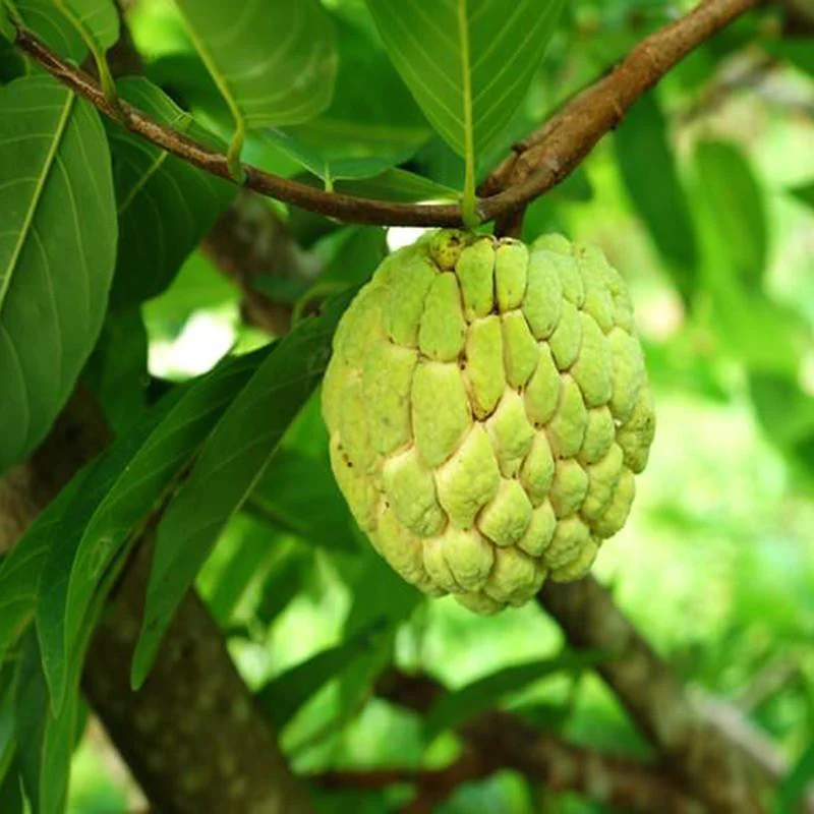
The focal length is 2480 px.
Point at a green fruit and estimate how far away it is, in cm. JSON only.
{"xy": [487, 414], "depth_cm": 55.7}
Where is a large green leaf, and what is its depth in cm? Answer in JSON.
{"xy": [230, 470], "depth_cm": 60.6}
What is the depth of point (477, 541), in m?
0.565
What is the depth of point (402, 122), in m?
0.843
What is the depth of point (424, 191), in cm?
57.4
